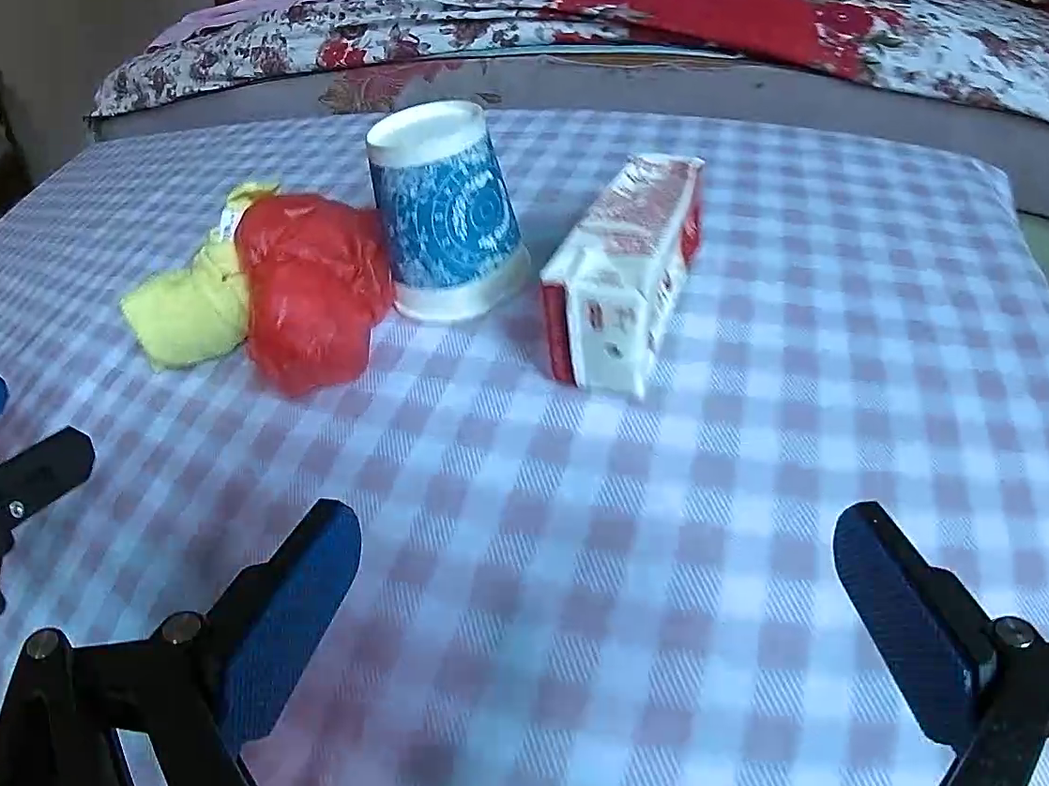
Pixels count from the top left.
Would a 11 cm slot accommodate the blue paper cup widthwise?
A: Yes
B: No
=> A
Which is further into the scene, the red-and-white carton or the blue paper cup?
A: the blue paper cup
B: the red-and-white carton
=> A
